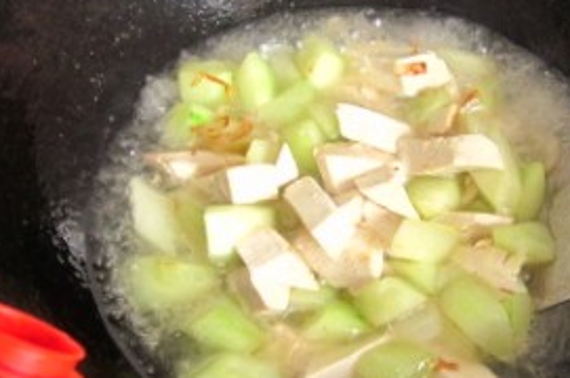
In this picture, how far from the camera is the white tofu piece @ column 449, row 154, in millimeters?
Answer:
502 mm
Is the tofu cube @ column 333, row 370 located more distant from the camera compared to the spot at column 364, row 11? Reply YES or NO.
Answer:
NO
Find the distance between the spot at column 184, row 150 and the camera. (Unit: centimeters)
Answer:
52.6 cm
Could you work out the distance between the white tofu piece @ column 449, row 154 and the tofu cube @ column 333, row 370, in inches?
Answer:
3.1 in
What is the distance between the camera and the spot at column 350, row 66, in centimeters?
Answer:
54.3 cm
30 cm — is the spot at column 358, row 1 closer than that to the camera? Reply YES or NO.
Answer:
NO
